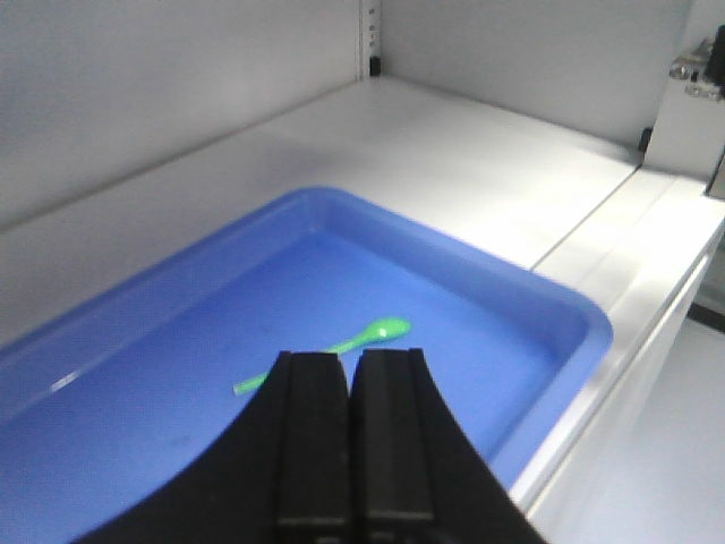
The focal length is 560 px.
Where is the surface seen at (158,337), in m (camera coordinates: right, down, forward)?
(-0.125, 0.060, 0.369)

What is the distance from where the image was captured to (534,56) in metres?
0.600

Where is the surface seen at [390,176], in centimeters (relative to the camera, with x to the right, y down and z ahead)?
(4.0, -6.7, 53.7)

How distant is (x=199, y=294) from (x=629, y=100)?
1.463ft

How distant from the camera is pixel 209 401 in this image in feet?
1.070

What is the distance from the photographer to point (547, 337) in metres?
0.348

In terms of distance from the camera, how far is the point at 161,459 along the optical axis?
29.8 centimetres

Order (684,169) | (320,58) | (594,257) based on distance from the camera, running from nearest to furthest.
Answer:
1. (594,257)
2. (684,169)
3. (320,58)

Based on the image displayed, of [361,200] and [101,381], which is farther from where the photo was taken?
[361,200]

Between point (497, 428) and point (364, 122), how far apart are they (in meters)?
0.415

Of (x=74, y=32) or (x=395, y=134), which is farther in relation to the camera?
(x=395, y=134)

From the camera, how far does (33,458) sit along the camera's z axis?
301 millimetres

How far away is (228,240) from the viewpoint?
1.342ft

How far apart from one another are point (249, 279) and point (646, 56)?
1.371 feet

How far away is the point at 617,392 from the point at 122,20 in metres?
0.487

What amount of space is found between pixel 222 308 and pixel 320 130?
0.975 feet

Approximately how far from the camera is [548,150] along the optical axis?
566 mm

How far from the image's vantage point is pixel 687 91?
0.484 meters

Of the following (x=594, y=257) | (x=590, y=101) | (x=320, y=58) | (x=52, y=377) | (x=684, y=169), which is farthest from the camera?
(x=320, y=58)

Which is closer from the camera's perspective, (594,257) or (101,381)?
(101,381)

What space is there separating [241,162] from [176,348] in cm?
25.8

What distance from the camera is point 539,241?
1.457 feet

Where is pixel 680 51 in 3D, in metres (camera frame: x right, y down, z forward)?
(0.287, -0.168, 0.488)
